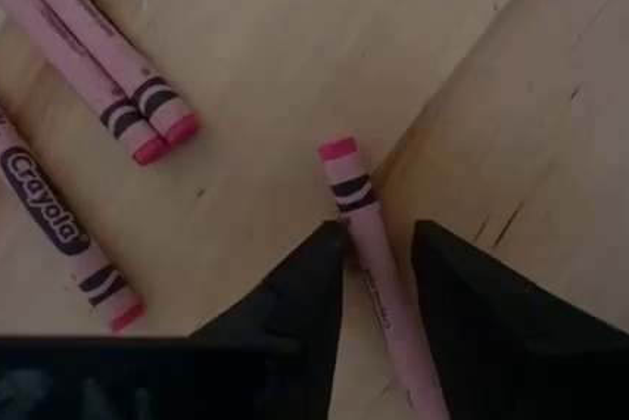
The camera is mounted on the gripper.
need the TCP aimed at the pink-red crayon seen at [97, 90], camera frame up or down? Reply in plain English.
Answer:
In the camera picture, the vertical way to aim at the pink-red crayon seen at [97, 90] is up.
